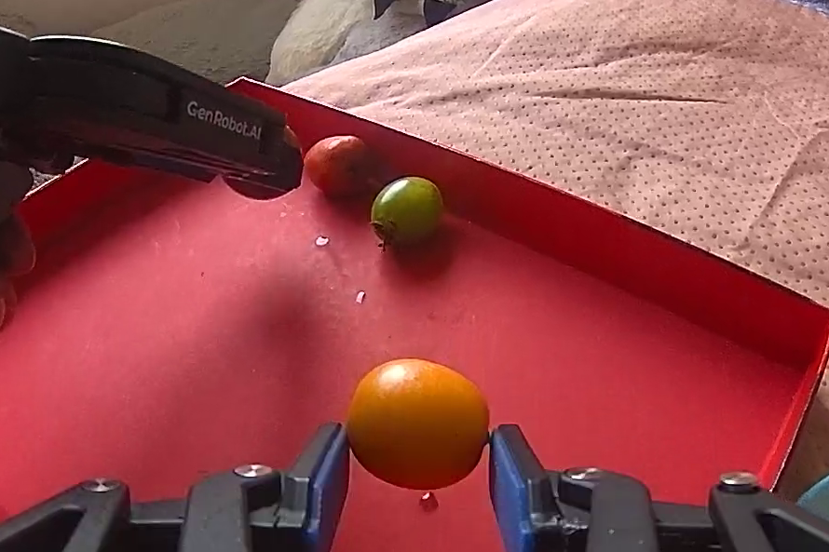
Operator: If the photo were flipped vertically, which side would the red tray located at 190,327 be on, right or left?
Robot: Left
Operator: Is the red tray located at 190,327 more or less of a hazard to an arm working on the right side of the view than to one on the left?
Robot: Less
